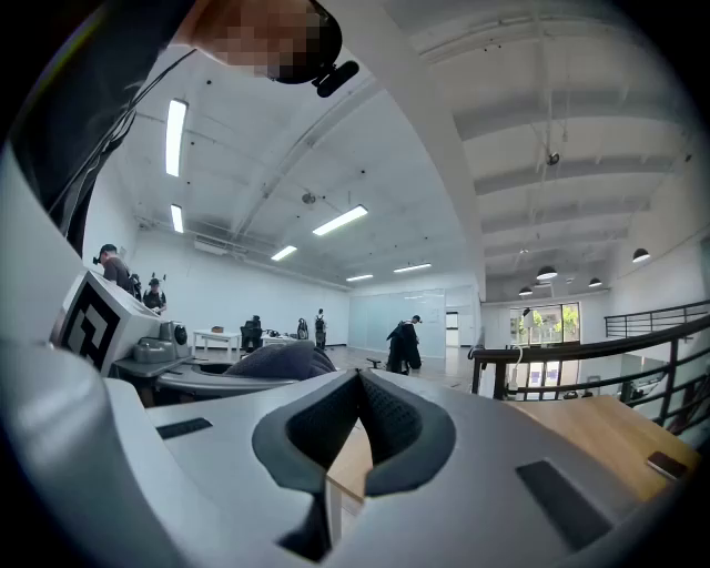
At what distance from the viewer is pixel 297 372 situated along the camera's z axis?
12.8 centimetres

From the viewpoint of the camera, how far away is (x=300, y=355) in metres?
0.138

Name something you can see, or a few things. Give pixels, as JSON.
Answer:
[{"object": "wooden table", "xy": [605, 427]}, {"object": "railing", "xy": [577, 361]}]
